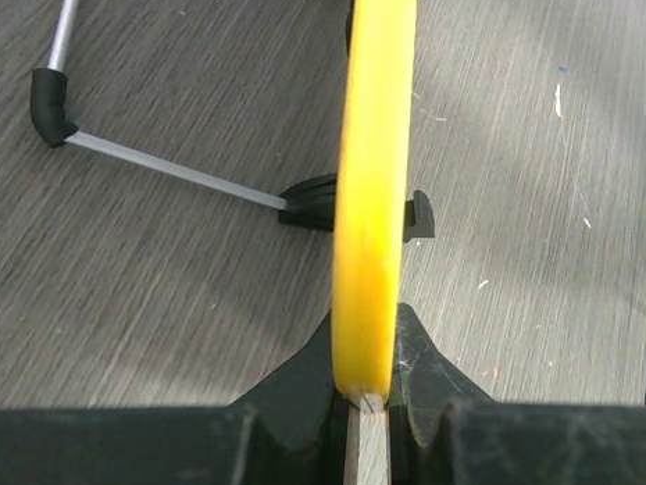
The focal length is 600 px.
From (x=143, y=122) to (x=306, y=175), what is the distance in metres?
0.073

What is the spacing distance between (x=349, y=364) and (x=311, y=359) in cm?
3.4

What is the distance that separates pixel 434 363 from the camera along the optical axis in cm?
9.9

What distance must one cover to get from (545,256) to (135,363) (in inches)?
10.01

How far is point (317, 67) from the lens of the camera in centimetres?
29.0

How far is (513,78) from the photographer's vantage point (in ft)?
1.255

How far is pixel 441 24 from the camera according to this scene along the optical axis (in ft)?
1.151

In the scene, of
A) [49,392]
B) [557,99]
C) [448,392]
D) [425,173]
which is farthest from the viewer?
[557,99]

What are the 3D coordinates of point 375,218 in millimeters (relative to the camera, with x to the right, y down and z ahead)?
(6, -3, 67)

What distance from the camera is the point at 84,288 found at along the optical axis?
212 millimetres

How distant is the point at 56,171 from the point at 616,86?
0.426m

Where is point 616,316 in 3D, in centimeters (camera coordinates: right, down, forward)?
(20.3, 5.1, 39.8)

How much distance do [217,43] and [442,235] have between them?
0.479 feet

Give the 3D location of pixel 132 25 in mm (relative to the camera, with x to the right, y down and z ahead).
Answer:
(-74, -85, 241)

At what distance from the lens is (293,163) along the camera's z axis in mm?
271

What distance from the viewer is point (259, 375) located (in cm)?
24.1

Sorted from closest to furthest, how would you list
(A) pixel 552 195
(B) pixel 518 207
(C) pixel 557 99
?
(B) pixel 518 207, (A) pixel 552 195, (C) pixel 557 99

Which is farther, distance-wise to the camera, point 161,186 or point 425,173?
point 425,173

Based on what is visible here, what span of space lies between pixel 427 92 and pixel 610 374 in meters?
0.221

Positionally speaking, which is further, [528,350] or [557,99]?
[557,99]

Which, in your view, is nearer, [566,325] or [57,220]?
[57,220]

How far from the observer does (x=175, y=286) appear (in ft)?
0.753

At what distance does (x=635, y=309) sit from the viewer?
415mm
